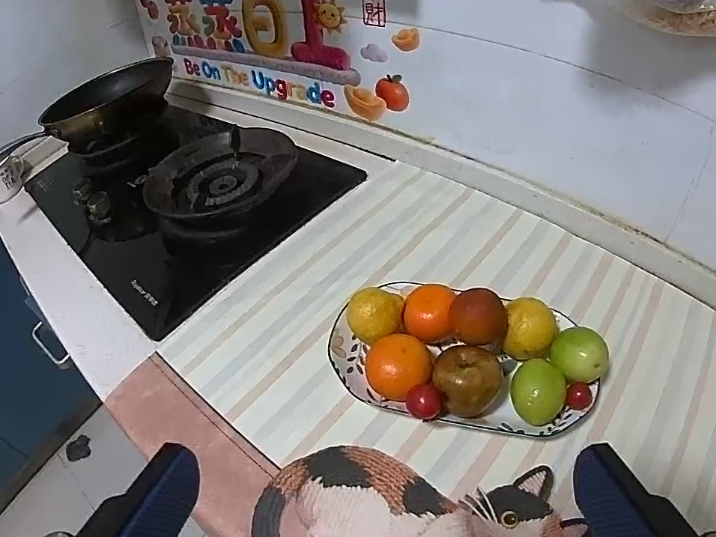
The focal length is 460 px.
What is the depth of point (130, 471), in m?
1.177
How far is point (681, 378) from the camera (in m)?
0.446
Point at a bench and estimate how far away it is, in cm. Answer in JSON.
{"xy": [643, 327], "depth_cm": 49.5}
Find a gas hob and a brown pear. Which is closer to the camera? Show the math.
Gas hob: pixel (200, 208), depth ≈ 62.8 cm
Brown pear: pixel (466, 380), depth ≈ 38.6 cm
Comparison: 38.6 < 62.8
Closer: brown pear
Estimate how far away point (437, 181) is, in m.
0.683
